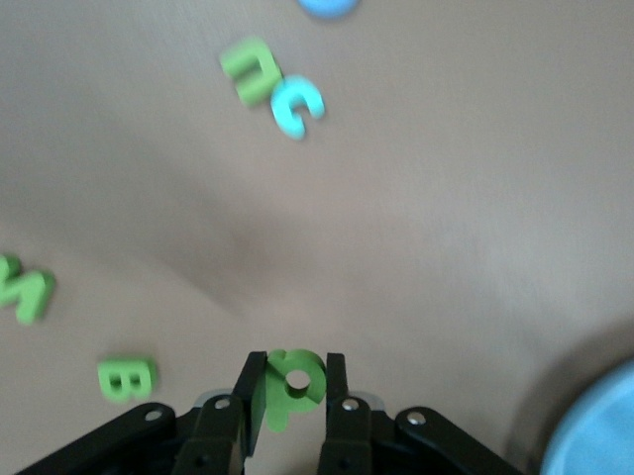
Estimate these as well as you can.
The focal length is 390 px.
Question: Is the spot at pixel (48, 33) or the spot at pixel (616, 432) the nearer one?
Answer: the spot at pixel (48, 33)

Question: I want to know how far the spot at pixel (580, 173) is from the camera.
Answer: 20.6 centimeters

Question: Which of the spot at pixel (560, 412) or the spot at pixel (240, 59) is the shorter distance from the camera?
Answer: the spot at pixel (240, 59)

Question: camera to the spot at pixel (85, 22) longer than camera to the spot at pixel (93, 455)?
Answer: yes

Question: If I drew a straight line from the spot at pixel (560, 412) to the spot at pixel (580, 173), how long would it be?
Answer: 15.1 centimeters

